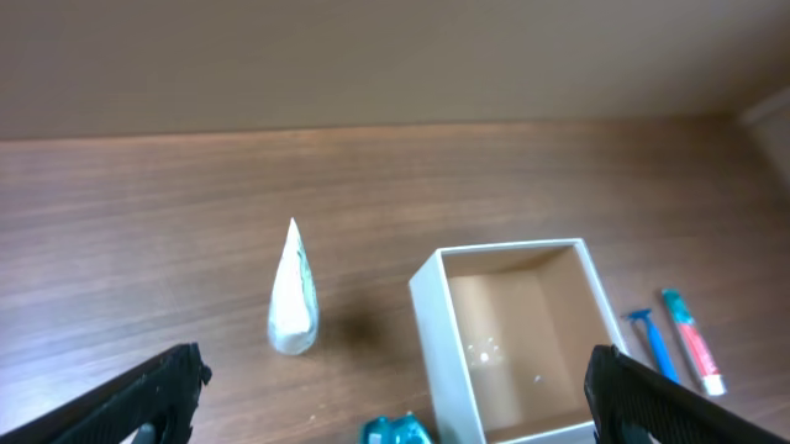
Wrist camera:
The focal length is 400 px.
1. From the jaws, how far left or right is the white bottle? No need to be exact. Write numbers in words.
Seven centimetres left
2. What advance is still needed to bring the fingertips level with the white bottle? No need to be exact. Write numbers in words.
Fifteen centimetres
